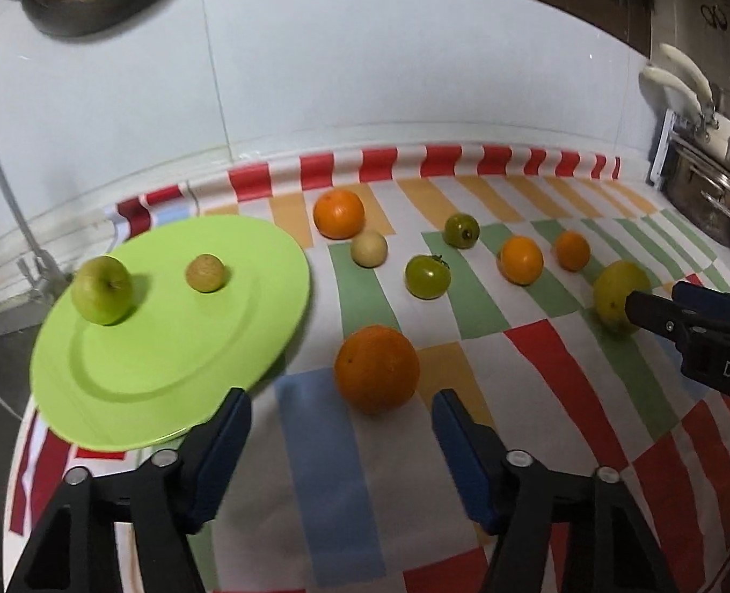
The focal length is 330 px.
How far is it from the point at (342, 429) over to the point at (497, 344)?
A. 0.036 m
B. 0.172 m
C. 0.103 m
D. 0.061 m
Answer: C
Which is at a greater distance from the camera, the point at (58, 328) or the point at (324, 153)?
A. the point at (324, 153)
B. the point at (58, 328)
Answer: A
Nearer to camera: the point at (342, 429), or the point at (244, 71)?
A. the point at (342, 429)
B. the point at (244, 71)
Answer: A
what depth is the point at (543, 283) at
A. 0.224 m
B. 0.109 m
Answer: A
